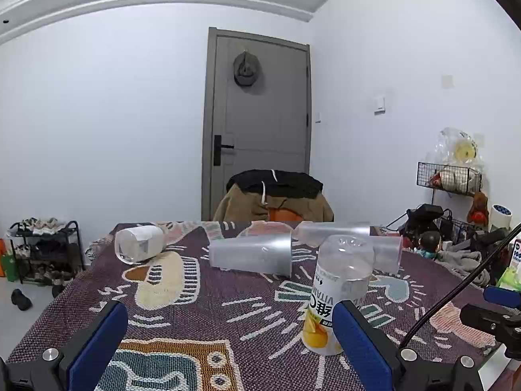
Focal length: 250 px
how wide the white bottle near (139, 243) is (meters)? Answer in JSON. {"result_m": 0.070}
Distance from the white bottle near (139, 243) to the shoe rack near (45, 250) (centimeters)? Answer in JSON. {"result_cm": 167.0}
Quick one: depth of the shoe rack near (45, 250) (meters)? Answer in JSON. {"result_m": 1.525}
